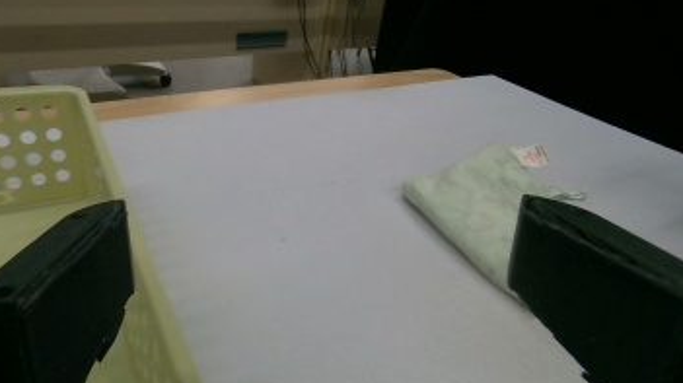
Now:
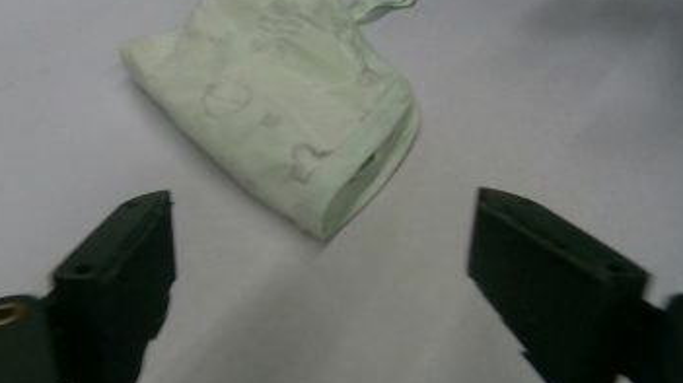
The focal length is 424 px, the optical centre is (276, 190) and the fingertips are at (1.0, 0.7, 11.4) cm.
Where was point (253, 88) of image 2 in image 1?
[492, 220]
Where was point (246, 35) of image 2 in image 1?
[481, 191]
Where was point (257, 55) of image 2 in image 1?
[488, 204]
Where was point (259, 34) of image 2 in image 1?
[489, 192]
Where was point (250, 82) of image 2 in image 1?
[489, 217]
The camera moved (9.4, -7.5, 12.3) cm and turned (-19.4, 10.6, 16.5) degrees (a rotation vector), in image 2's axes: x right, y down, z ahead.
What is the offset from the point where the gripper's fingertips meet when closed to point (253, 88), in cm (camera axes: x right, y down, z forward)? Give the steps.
In image 1: (492, 220)
Lens distortion: small
Corrected for the turn = (492, 220) rotated by (19.4, -10.6, -16.5) degrees = (389, 27)
Disparity in x = 389 - 253 = 136 px
Pixels from centre = 389 - 276 = 113 px
Depth = (focal length * move right - pixels from centre * move ahead) / disparity = (424 * 9.4 - 113 * 12.3) / 136 = (3985.6 - 1389.9) / 136 = 2595.7 / 136 = 19.1 cm
Right of the camera = (x - centre x) * depth / focal length = (253 - 276) * 19.1 / 424 = -1.0 cm
Down from the camera = (y - centre y) * depth / focal length = (88 - 190) * 19.1 / 424 = -4.6 cm
Offset = (right, down, depth) - fingertips = (-1.0, -4.6, 19.1) - (1.0, 0.7, 11.4) = (-2.0, -5.3, 7.7) cm
Would closing now pinch that exact spot? no
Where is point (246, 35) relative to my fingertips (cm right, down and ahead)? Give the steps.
In image 1: (481, 191)
Lens distortion: small
Corrected for the turn = (481, 191) rotated by (19.4, -10.6, -16.5) degrees = (375, -1)
Disparity in x = 375 - 246 = 129 px
Pixels from centre = 375 - 276 = 99 px
Depth = (focal length * move right - pixels from centre * move ahead) / disparity = (424 * 9.4 - 99 * 12.3) / 129 = (3985.6 - 1217.7) / 129 = 2767.9 / 129 = 21.5 cm
Right of the camera = (x - centre x) * depth / focal length = (246 - 276) * 21.5 / 424 = -1.5 cm
Down from the camera = (y - centre y) * depth / focal length = (35 - 190) * 21.5 / 424 = -7.9 cm
Offset = (right, down, depth) - fingertips = (-1.5, -7.9, 21.5) - (1.0, 0.7, 11.4) = (-2.5, -8.6, 10.1) cm
Would closing now pinch that exact spot? no
